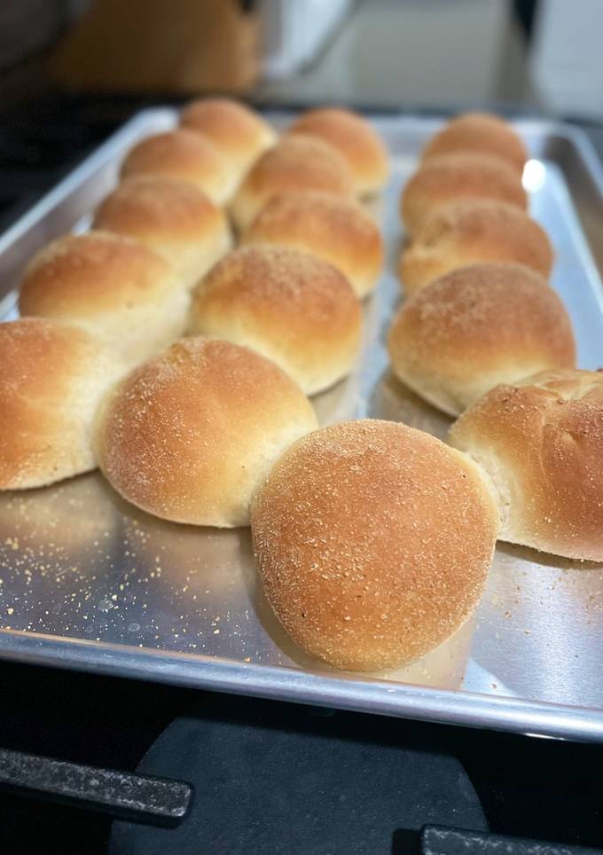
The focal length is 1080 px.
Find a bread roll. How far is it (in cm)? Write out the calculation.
Pixel: (371, 542)
Endpoints: (352, 668), (393, 423)
Size in pixels = √((393 - 352)² + (668 - 423)²) = 248 px
Physical size ≈ 8.0 cm
Depth = focal length × physical size / size in pixels = 1080 × 8.0 / 248 = 34.8 cm
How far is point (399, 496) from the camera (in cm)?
35.1
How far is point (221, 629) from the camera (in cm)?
36.5
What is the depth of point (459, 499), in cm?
35.9
